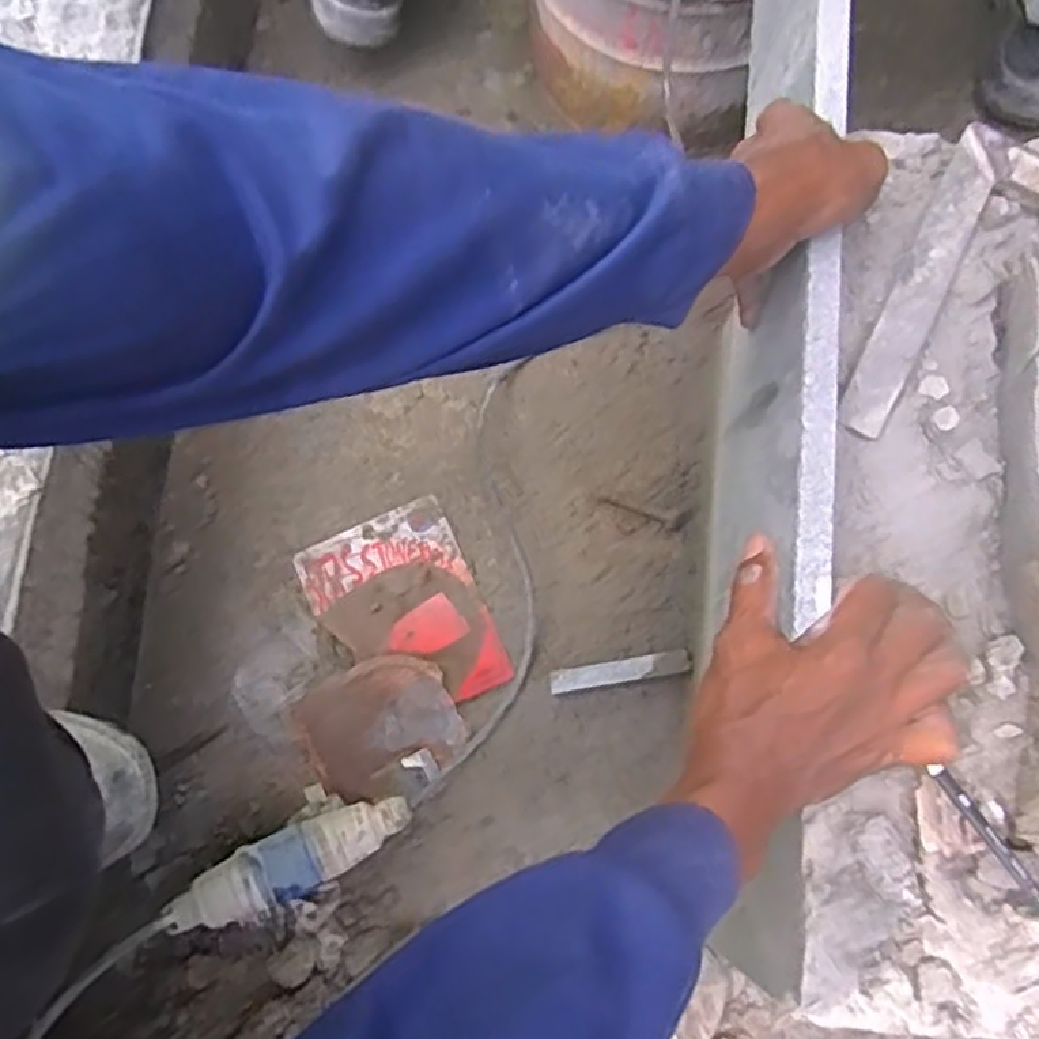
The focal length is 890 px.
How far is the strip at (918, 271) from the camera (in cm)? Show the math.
Edges: (985, 147), (854, 434)
Actual size ~ 17.7 cm
Size in pixels = sqrt((985 - 854)**2 + (434 - 147)**2) = 315 px
Distance from the camera = focal length * actual size / size in pixels = 890 * 17.7 / 315 = 50.0 cm
